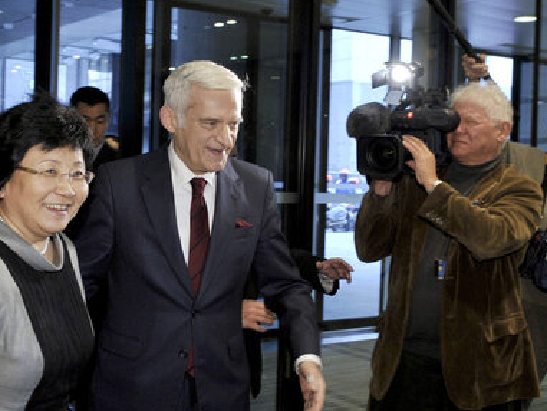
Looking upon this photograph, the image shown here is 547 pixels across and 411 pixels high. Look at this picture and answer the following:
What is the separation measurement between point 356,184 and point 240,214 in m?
2.10

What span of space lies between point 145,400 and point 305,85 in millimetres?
2147

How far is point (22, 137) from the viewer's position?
166cm

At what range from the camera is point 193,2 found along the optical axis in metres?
3.64

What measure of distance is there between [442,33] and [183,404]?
292cm

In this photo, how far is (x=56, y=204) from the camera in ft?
5.48

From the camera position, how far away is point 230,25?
3762 millimetres

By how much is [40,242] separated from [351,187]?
275 cm

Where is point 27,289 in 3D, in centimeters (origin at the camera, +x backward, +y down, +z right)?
(-160, 16, -47)

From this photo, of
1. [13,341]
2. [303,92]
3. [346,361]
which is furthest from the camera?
[346,361]

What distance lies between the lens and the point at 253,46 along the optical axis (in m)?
3.84

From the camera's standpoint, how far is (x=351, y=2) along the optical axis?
4.40 m

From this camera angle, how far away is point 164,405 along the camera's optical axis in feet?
7.03

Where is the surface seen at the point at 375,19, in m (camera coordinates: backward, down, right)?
(-4.47, -0.97, 0.53)

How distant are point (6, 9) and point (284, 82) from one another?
13.9ft

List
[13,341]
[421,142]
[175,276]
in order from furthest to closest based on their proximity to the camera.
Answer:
1. [421,142]
2. [175,276]
3. [13,341]

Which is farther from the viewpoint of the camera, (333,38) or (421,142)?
(333,38)

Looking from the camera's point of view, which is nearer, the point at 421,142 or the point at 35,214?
the point at 35,214

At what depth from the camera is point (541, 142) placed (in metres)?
5.17

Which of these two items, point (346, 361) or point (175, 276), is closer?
point (175, 276)

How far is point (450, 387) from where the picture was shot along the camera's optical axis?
2558 millimetres

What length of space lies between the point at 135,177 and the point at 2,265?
747 mm

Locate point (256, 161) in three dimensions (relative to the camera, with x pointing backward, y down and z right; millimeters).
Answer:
(-3863, -198, -79)
